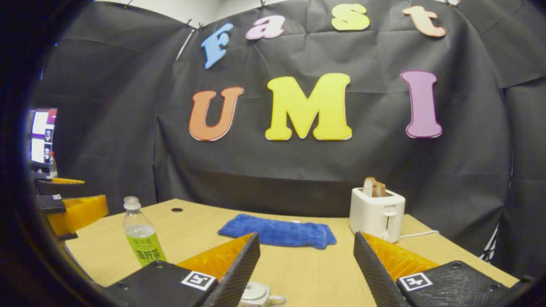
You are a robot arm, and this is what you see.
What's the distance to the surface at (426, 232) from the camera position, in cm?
42.5 cm, roughly.
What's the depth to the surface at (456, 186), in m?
Maybe 0.492 m.
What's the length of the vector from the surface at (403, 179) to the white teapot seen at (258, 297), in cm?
Straight line: 65.5 cm.
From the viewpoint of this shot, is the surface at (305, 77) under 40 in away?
Yes.
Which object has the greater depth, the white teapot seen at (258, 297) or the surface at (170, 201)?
The farther one is the surface at (170, 201).
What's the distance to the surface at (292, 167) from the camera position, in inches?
The camera is 29.4 in from the surface at (292, 167).
